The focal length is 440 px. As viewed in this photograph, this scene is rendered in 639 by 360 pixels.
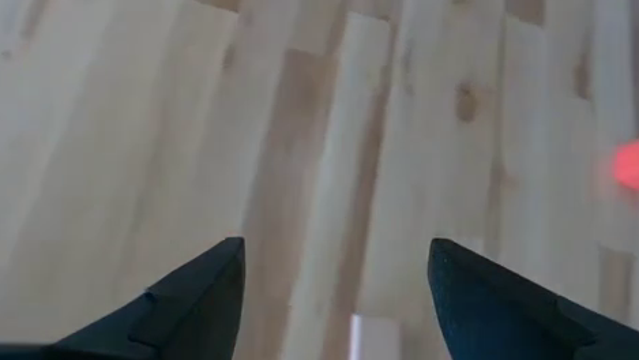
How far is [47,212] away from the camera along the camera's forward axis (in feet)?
0.91

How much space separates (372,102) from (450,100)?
0.219ft

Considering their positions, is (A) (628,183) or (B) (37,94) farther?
(A) (628,183)

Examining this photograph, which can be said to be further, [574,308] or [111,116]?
[111,116]

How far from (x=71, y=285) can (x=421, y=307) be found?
0.23m

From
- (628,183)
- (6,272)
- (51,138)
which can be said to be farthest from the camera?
(628,183)

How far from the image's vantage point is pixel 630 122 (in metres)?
0.39

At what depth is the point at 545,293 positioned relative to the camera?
78 mm

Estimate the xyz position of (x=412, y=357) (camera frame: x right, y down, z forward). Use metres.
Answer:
(0.062, 0.120, 0.297)

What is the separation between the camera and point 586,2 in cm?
42.7

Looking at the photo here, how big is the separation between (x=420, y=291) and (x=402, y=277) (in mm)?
16

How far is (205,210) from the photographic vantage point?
0.30 meters

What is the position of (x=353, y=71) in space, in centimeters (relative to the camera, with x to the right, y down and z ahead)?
(2.7, -8.6, 35.3)

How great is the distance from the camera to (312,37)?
1.164 ft

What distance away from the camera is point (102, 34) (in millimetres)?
320

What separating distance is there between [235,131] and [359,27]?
139 millimetres

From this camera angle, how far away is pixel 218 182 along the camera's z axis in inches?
12.03

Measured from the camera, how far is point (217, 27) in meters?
0.34

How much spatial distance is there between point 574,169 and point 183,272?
1.213ft

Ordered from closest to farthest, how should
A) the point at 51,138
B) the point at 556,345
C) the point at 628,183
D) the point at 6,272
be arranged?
1. the point at 556,345
2. the point at 6,272
3. the point at 51,138
4. the point at 628,183

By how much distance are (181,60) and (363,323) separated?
0.755ft

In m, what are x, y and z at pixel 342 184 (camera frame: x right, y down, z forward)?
(0.017, 0.003, 0.323)

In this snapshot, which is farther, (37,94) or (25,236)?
(37,94)
